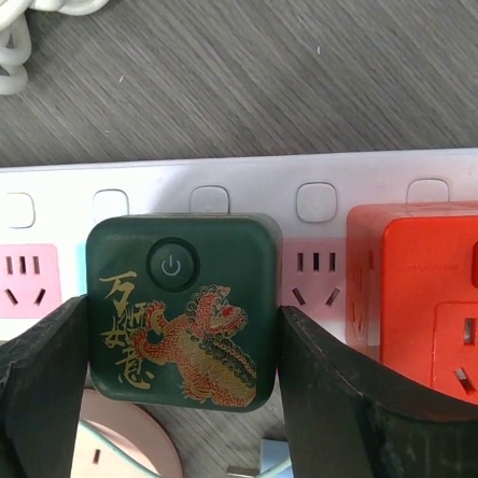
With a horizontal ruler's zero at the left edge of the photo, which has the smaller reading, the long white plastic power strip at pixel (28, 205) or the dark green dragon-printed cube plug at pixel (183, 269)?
The long white plastic power strip.
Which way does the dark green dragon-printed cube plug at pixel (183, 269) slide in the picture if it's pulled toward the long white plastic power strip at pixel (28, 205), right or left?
Left.
